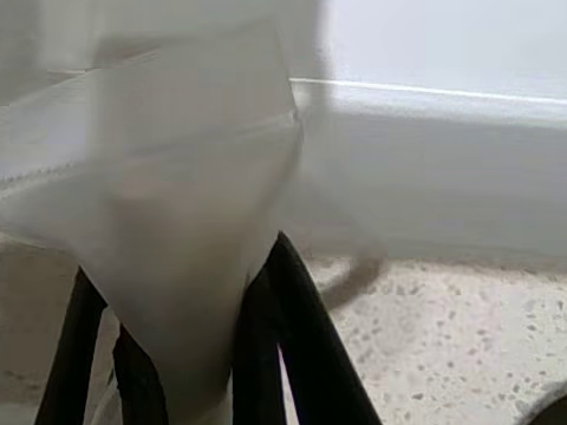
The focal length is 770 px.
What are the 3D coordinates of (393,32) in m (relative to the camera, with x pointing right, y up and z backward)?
(0.026, 0.045, -0.207)

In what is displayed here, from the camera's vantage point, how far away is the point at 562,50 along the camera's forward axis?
215 millimetres

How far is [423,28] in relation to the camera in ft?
0.681

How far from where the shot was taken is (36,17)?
0.192 m

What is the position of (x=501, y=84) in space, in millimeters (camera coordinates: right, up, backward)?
(54, 32, -216)

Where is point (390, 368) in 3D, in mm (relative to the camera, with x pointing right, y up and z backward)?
(33, -50, -252)

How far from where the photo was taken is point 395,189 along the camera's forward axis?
0.225 m

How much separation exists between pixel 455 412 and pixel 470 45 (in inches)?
4.68

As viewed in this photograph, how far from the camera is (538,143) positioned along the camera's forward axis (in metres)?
0.225

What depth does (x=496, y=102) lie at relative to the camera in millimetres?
218

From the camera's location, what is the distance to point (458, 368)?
0.837 ft

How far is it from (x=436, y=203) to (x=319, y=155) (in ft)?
0.121

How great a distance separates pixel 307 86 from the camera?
21.0 centimetres

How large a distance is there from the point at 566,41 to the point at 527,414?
120 millimetres

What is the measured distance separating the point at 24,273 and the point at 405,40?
0.123 m

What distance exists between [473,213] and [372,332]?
46 mm

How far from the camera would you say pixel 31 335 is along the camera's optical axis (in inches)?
9.07
